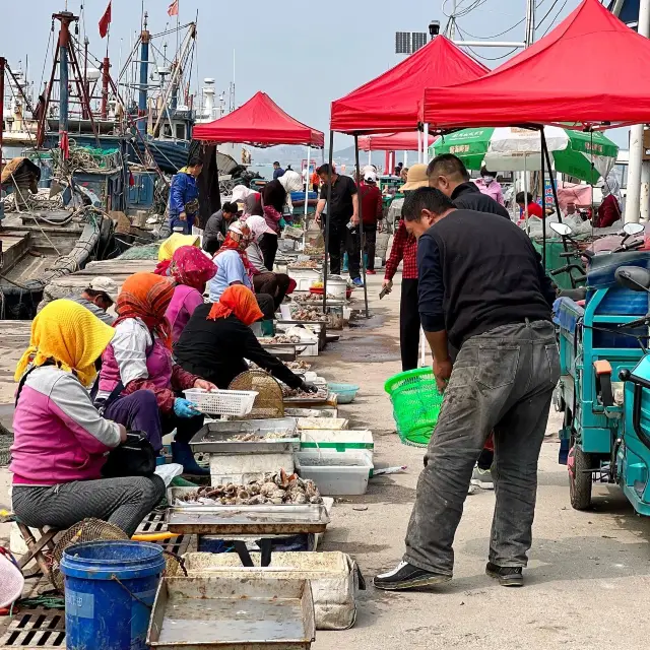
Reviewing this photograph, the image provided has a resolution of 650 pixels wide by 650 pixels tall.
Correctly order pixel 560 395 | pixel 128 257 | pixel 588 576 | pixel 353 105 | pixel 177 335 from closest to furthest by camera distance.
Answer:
1. pixel 588 576
2. pixel 560 395
3. pixel 177 335
4. pixel 353 105
5. pixel 128 257

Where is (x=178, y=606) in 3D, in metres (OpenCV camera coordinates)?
(-0.56, 1.07, 4.45)

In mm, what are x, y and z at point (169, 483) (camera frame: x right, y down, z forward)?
(-871, 888, 6543)

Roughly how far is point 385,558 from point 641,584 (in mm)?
1293

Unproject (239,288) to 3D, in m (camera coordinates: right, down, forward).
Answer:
(-0.62, -0.26, 8.40)

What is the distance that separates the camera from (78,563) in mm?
4379

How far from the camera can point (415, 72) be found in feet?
45.7

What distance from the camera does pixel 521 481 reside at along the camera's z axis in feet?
18.4

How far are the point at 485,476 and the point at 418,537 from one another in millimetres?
2358

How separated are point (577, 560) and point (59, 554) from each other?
2649 mm

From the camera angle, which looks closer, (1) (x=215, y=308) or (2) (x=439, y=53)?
(1) (x=215, y=308)

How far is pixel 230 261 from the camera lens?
12.0m

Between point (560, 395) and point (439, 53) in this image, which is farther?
point (439, 53)

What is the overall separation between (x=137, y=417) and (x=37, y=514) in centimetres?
118

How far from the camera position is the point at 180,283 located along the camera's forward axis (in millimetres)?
9711

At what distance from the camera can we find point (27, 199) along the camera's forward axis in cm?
2886

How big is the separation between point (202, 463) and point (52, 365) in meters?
2.80

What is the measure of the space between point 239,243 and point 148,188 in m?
32.2

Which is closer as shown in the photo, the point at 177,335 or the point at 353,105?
the point at 177,335

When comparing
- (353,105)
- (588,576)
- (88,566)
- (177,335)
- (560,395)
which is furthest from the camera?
(353,105)

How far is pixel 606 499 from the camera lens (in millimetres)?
7324

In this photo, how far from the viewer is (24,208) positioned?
93.6ft

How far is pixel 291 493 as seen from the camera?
593 cm
